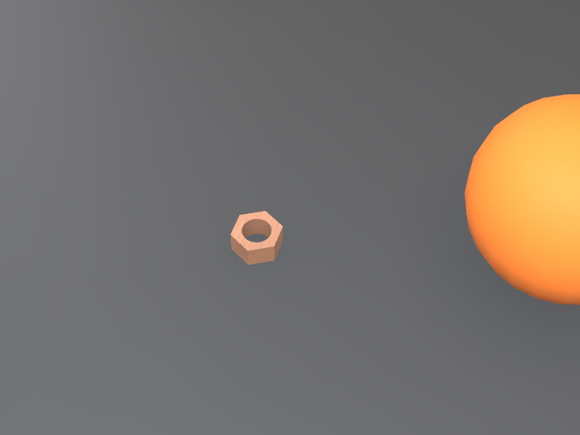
check: width of the nut < 1.6 inches?
Options: Yes | No
Yes
